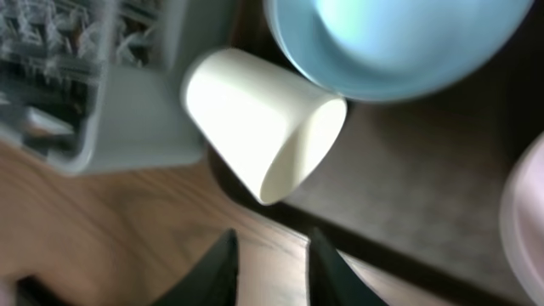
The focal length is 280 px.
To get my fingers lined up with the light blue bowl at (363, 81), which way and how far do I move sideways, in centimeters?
From here, 5.7 cm to the right.
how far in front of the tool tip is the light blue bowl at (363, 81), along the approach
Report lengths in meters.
0.100 m.
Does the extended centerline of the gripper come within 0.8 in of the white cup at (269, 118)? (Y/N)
N
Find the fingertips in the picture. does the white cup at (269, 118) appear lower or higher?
In the picture, the white cup at (269, 118) appears higher than the fingertips.
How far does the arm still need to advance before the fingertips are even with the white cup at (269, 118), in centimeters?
5.3 cm or so.
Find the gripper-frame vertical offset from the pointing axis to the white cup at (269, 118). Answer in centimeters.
You'd move 3.1 cm up.
